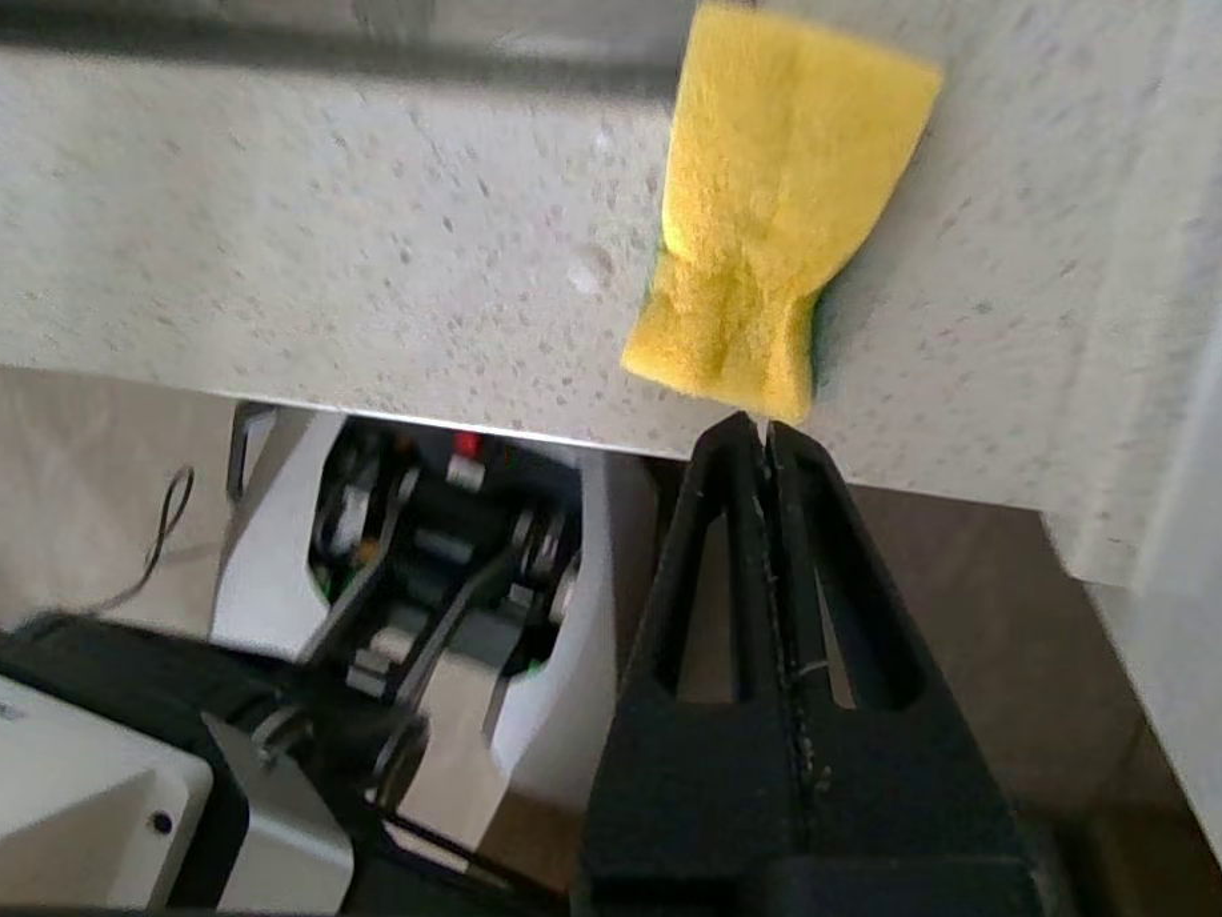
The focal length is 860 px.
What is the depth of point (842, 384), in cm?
26.3
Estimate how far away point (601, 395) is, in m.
0.28
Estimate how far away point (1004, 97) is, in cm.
22.4
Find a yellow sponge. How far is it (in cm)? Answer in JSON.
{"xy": [802, 101], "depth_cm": 21.9}
